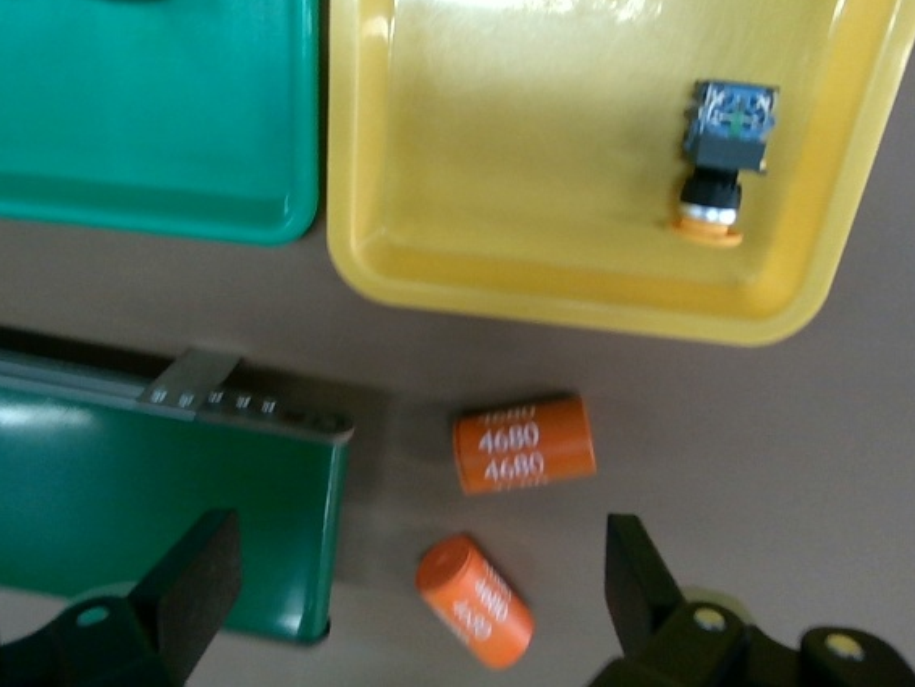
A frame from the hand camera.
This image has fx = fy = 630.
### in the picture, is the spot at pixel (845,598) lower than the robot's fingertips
Yes.

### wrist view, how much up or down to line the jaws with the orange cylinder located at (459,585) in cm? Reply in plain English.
I'd say 15.1 centimeters down.

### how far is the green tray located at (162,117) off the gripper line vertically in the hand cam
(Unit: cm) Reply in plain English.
Nudge it 13.9 centimeters up.

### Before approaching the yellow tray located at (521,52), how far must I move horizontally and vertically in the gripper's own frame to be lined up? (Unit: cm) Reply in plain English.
The gripper should go 3.8 centimeters right and 16.7 centimeters up.

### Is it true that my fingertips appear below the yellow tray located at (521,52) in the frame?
Yes.

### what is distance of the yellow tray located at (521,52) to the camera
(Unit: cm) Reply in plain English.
Somewhere near 31.5 centimeters.

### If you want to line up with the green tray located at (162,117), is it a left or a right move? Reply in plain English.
Left.

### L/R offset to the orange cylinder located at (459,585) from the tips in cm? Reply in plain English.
Something like 0.7 centimeters right.

